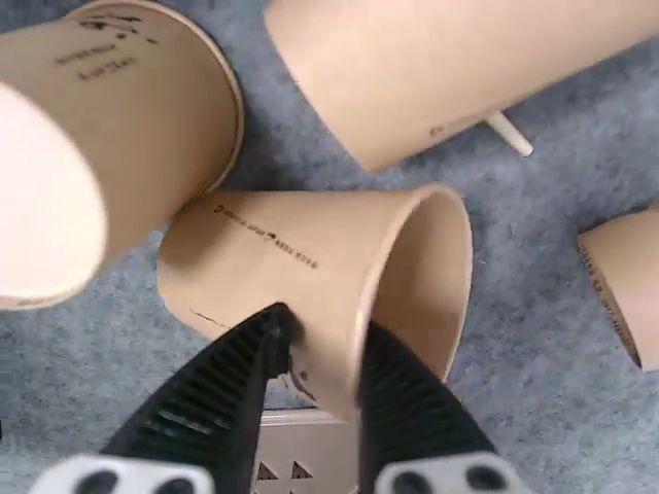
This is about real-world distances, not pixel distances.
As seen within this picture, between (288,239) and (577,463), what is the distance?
8.42 inches

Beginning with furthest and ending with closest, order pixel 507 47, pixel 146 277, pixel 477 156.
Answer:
pixel 146 277, pixel 477 156, pixel 507 47

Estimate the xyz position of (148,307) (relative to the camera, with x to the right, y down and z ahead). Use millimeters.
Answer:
(-84, 26, 206)

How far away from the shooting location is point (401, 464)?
0.079 metres

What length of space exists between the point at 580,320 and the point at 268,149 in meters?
0.152

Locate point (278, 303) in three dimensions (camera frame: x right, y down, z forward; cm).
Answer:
(-1.7, 1.5, 12.9)

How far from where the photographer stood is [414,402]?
95mm

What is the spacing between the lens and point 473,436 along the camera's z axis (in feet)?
0.279

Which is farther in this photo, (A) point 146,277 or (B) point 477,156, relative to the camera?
(A) point 146,277

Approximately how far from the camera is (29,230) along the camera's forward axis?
0.320ft

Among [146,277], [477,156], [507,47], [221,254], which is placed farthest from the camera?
[146,277]

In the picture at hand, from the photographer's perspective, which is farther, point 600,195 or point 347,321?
point 600,195

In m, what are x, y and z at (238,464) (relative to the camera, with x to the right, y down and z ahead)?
(-0.018, 0.039, 0.083)

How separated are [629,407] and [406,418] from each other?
19.3cm

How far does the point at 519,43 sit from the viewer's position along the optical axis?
3.71 inches

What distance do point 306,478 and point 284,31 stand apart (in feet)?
0.607

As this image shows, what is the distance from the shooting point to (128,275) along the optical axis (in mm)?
199

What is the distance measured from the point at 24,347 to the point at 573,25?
248 millimetres

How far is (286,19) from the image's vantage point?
0.102m

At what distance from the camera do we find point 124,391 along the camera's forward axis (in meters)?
0.230

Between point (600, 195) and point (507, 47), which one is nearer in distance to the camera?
point (507, 47)

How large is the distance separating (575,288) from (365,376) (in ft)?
0.432

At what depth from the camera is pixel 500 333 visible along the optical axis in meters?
0.209
